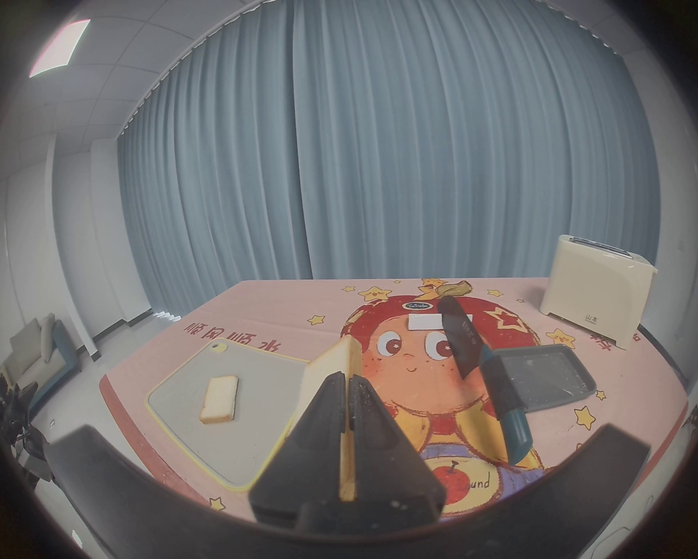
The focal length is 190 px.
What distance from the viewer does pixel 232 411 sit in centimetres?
18.5

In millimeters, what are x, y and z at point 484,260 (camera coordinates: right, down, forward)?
(750, -109, 906)

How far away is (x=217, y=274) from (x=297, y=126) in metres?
1.28

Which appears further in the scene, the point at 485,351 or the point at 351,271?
the point at 351,271

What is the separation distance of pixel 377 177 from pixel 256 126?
2.654 ft

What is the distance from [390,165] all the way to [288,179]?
0.56 meters

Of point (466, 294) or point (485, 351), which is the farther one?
point (466, 294)

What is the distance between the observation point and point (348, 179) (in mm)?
931

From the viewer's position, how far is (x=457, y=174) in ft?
2.56

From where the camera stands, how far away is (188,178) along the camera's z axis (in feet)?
3.70

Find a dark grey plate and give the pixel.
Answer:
(556,375)

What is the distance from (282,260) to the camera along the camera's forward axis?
1188 mm

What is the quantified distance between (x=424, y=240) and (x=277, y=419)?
3.217 feet

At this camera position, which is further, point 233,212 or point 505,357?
point 233,212

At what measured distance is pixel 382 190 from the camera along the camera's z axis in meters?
0.91

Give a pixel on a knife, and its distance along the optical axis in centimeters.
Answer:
(466, 343), 21.7 centimeters

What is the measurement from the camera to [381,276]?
108.5 cm

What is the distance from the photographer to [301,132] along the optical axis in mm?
842

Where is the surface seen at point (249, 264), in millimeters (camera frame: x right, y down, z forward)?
(-729, -113, 1303)
